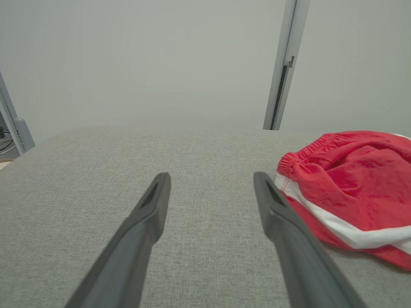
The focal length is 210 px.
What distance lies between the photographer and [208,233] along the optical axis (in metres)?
0.22

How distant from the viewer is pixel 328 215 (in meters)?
0.20

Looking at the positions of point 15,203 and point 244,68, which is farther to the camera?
point 244,68

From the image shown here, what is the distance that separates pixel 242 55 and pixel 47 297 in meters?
0.76

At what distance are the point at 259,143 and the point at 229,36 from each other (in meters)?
0.46

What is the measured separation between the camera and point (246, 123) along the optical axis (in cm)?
83.9

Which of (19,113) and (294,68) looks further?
(19,113)

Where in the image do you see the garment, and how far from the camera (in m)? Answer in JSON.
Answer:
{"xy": [363, 188], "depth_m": 0.223}

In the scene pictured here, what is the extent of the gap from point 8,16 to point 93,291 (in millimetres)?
1033

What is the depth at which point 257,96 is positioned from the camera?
786 millimetres

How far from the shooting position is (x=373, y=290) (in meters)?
0.17

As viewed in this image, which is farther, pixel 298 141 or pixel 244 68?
pixel 244 68

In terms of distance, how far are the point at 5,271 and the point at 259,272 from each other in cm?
23.8

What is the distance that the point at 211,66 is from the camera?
29.42 inches

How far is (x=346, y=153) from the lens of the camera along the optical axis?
25.9 centimetres

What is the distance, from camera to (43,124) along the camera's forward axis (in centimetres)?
90.3

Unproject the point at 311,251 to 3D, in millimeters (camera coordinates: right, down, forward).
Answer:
(32, 30, 60)

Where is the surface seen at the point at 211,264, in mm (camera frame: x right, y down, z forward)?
(6, 107, 195)
